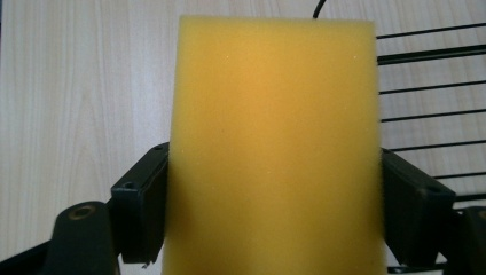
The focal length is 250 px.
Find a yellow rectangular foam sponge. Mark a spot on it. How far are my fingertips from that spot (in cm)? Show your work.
Where the fingertips would meet: at (262, 151), depth: about 11.2 cm
Yellow rectangular foam sponge: at (274, 203), depth: about 7.3 cm
Forward = object depth - fingertip depth = 7.3 - 11.2 = -3.9 cm
Right of the fingertips: about 0.1 cm
Down from the fingertips: about 1.3 cm
Distance = sqrt(forward^2 + right^2 + down^2) = sqrt((-3.9)^2 + 0.1^2 + 1.3^2) = 4.1 cm
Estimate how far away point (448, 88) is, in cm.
18.2
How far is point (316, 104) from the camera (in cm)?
7.5
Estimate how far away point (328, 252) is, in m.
0.072
